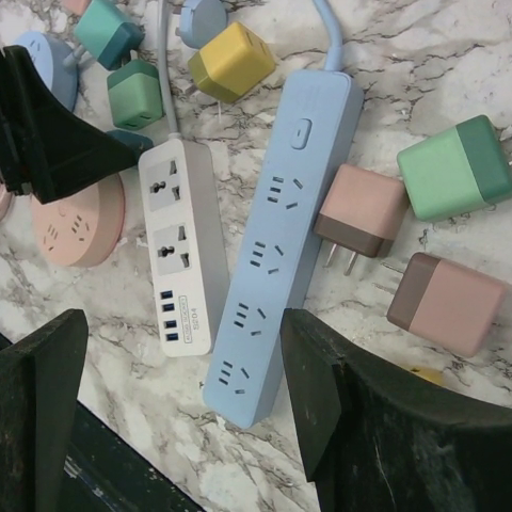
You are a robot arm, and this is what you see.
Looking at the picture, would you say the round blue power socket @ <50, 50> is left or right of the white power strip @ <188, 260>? left
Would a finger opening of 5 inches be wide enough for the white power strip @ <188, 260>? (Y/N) Y
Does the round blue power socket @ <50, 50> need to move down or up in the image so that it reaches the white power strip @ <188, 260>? down
